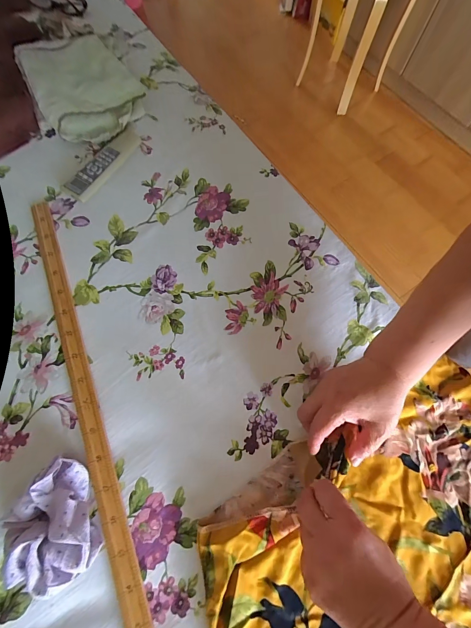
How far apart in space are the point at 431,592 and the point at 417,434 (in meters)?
0.157

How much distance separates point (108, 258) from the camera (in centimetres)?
42.3

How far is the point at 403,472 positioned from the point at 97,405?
1.275 feet

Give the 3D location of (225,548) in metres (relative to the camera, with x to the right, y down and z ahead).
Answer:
(-0.010, 0.244, 0.285)

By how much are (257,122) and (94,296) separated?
1.144m

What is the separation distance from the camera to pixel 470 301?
0.271 meters

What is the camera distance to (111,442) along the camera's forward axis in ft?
1.114

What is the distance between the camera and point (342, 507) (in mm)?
250

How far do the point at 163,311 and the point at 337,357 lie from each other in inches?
10.02

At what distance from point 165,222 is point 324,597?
0.485m

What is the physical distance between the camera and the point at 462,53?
1.019 m

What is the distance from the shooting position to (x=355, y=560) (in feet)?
0.740

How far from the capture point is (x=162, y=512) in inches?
12.59

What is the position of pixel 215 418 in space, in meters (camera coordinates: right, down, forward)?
(-0.026, 0.134, 0.352)

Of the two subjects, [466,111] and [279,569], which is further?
[466,111]

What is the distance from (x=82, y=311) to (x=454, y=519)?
539 mm

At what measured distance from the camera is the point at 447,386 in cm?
36.8

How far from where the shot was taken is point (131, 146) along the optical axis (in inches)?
19.18

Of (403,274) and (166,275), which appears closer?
(166,275)

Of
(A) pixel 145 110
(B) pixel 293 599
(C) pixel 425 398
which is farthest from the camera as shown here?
(A) pixel 145 110

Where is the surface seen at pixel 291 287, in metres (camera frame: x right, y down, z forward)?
(0.085, -0.040, 0.413)

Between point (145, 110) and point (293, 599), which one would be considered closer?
point (293, 599)

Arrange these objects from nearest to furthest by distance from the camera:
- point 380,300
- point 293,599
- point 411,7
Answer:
point 293,599
point 380,300
point 411,7
